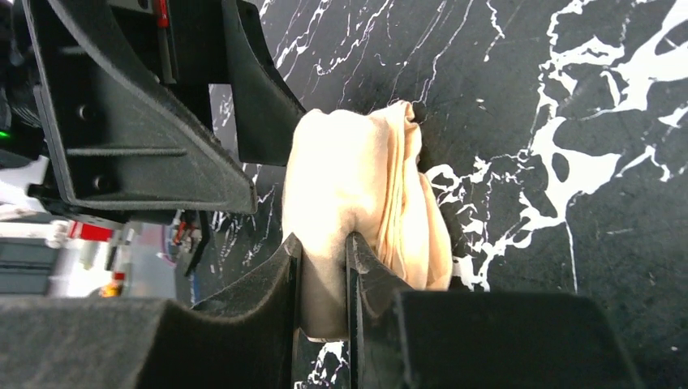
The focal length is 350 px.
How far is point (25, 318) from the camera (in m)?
0.032
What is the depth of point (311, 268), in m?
0.126
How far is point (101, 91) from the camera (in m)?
0.143
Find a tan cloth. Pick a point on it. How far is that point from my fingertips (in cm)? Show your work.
Where the fingertips would meet: at (326, 239), depth ~ 14.9 cm
Tan cloth: at (357, 188), depth ~ 13.6 cm
Forward = object depth - fingertip depth = 13.6 - 14.9 = -1.3 cm
Right of the fingertips ~ 1.3 cm
Down from the fingertips ~ -2.1 cm
Distance = sqrt(forward**2 + right**2 + down**2) = sqrt((-1.3)**2 + 1.3**2 + (-2.1)**2) = 2.8 cm
